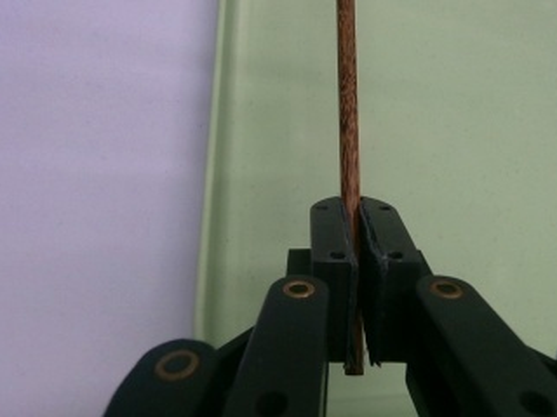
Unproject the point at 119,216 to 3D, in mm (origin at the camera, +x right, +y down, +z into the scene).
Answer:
(-53, 3, 132)

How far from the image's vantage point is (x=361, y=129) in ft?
0.539

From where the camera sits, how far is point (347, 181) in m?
0.099

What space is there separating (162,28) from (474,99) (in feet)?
0.498

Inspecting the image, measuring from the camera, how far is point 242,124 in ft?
0.503

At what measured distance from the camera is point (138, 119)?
14.6 centimetres

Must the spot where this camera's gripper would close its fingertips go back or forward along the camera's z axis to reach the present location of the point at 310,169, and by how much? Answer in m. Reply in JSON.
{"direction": "forward", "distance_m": 0.040}

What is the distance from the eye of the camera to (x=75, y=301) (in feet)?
0.396

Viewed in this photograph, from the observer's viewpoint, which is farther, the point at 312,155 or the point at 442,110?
the point at 442,110

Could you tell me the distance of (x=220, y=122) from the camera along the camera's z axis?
15.2cm

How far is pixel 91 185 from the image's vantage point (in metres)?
0.134

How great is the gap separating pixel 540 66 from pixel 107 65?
22.7cm

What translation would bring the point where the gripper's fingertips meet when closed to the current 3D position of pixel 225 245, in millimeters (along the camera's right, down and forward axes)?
(-38, 6, 23)

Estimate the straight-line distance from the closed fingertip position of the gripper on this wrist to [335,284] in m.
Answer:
0.038

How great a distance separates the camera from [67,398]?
11.2 cm

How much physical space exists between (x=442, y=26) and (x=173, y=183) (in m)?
0.168

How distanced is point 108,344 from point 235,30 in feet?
0.437

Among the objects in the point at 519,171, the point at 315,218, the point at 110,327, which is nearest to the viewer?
the point at 315,218

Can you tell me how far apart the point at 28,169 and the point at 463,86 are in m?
0.193

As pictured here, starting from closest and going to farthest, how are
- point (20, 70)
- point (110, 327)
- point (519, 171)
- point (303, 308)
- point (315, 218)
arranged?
point (303, 308), point (315, 218), point (110, 327), point (20, 70), point (519, 171)

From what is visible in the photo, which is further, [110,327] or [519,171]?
[519,171]

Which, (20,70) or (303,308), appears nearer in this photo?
(303,308)

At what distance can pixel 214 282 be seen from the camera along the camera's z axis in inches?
5.12

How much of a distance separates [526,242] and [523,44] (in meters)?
0.126

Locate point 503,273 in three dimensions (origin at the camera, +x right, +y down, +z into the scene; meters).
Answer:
(0.097, 0.028, 0.154)

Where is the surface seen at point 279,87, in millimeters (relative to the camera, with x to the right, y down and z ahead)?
(1, -52, 163)

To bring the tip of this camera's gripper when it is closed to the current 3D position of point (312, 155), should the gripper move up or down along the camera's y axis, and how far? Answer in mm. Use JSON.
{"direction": "up", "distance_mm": 29}
